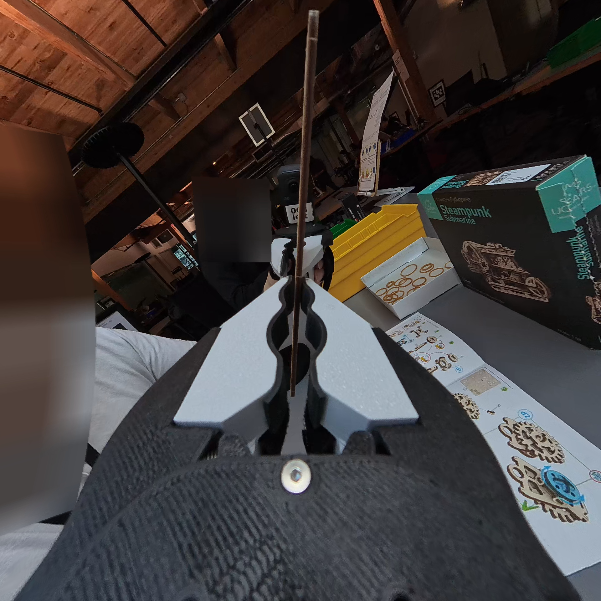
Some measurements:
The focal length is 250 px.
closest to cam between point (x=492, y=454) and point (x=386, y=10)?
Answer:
point (x=492, y=454)
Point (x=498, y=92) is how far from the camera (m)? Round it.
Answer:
1.8
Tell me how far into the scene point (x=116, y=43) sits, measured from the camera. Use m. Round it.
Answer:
2.9
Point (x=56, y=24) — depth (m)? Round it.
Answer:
2.3
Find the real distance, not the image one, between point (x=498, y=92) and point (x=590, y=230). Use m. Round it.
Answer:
2.4
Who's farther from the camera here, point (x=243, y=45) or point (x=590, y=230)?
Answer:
point (x=243, y=45)
